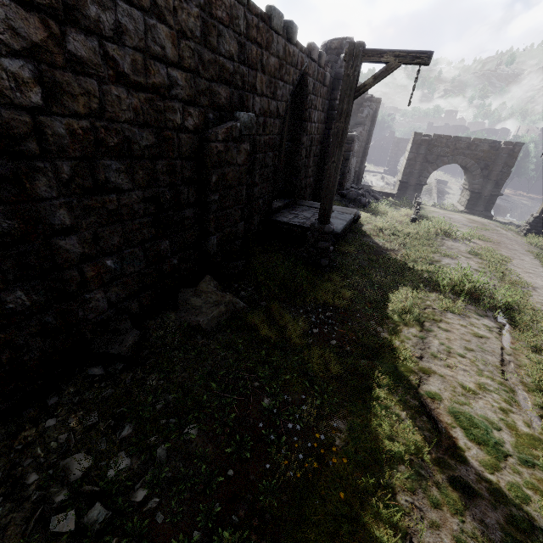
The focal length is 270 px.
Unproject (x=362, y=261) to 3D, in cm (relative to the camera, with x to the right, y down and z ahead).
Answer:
(272, -29, 811)

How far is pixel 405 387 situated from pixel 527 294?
557 centimetres

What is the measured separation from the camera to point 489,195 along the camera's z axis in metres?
22.1

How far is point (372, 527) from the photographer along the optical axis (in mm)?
2438

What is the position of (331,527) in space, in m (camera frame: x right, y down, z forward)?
(0.54, 2.30, 2.44)

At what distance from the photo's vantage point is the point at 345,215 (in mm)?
9930

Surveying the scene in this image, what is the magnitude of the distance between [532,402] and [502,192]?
198ft

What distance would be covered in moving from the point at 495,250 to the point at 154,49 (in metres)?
11.6

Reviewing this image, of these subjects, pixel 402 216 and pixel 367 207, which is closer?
pixel 402 216

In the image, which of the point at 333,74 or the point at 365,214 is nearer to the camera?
the point at 333,74

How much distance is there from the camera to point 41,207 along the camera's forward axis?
113 inches

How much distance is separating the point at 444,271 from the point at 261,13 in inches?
290

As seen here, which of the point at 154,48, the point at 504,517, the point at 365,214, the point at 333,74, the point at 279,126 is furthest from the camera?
the point at 365,214

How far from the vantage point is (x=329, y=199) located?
6.51 m

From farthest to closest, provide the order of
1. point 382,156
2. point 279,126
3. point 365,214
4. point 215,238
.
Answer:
point 382,156 > point 365,214 > point 279,126 > point 215,238

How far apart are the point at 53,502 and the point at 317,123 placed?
12.1 metres

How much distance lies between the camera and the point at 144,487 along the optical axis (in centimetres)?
266

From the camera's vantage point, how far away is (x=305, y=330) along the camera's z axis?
16.0 ft

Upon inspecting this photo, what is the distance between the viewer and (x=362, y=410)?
3.52 metres

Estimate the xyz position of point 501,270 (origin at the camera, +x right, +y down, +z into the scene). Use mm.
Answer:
(6954, -39, 8227)

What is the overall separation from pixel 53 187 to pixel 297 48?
7.25 meters

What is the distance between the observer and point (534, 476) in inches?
117

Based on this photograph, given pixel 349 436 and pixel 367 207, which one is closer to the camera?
pixel 349 436
